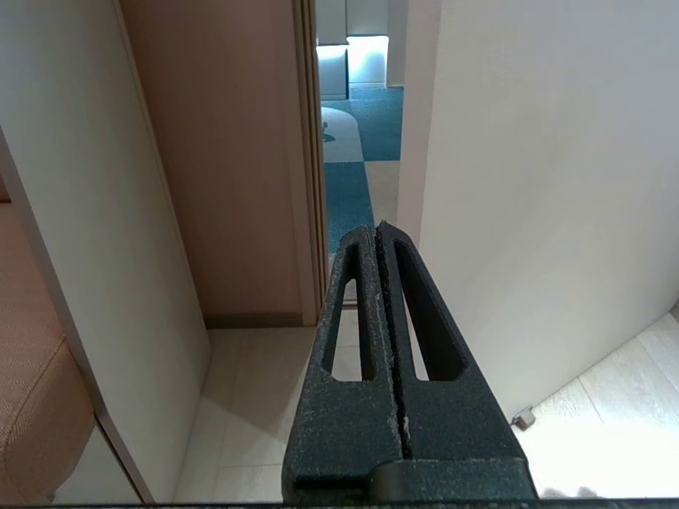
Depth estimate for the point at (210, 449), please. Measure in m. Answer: Somewhere near 0.967 meters.
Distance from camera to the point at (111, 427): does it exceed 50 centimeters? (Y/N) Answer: Y.
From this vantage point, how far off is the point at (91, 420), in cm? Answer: Roughly 65.0 centimeters from the viewpoint.
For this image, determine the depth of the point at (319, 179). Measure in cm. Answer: Its depth is about 100.5 centimeters.
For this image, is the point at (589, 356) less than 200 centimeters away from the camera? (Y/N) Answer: Y.
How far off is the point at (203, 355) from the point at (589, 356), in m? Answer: 0.874 meters
